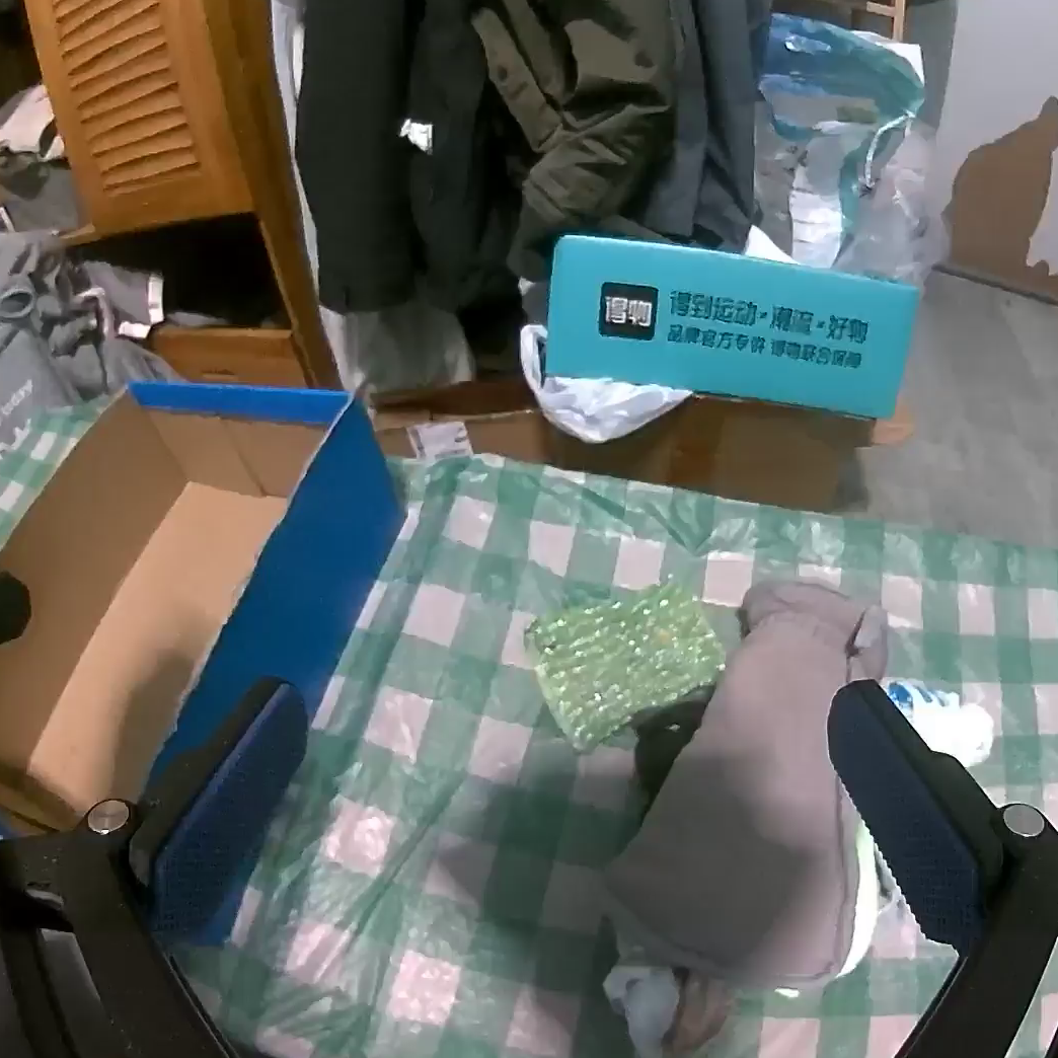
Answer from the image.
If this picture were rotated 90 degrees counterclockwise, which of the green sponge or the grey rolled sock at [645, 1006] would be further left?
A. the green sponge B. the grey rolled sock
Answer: A.
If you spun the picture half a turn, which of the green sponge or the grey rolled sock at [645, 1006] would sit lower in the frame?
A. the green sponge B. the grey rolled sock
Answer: A.
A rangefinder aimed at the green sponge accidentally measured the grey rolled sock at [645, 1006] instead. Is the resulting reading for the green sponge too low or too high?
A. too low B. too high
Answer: A.
